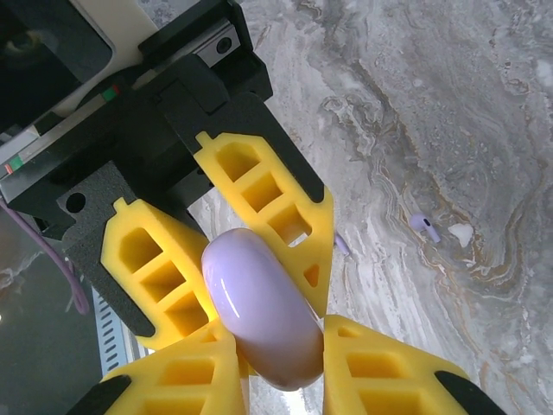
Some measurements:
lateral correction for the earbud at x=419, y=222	Right.
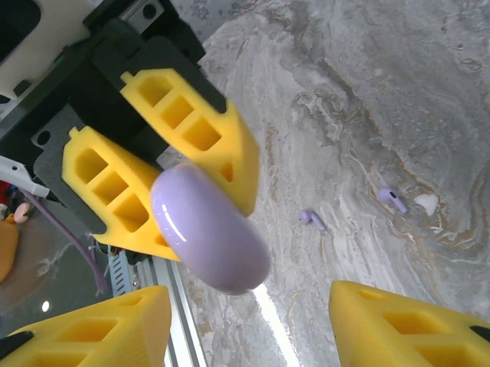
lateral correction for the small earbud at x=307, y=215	Right.
